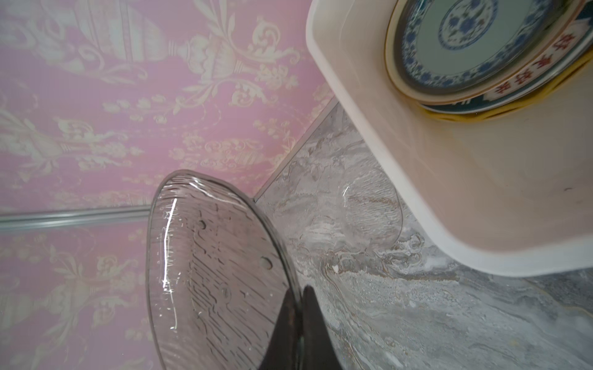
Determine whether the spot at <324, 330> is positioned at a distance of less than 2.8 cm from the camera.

no

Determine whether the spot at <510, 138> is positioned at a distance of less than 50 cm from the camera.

yes

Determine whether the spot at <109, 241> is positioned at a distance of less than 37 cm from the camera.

no

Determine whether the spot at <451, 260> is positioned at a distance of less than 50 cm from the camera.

yes

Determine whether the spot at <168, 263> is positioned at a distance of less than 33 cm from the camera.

yes

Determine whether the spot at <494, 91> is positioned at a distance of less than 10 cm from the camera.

no

